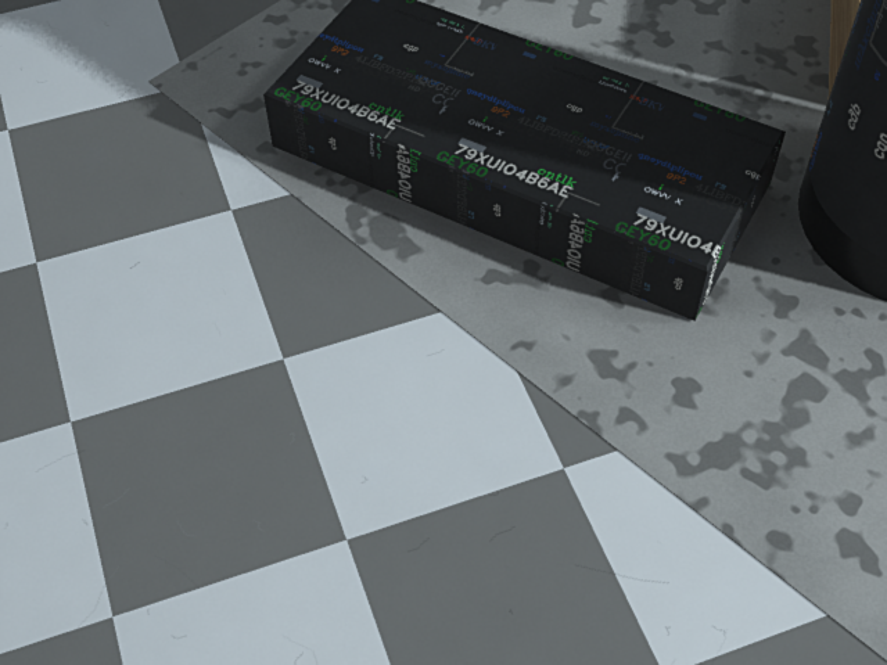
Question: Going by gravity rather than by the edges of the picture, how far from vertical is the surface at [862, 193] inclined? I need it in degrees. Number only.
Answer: 0

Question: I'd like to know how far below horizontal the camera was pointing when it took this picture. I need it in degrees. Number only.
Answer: 54

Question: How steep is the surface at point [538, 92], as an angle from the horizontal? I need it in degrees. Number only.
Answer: 0

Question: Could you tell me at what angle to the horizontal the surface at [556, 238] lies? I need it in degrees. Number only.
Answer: 90

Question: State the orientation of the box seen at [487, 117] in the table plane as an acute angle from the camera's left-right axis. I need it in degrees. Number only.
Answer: 29

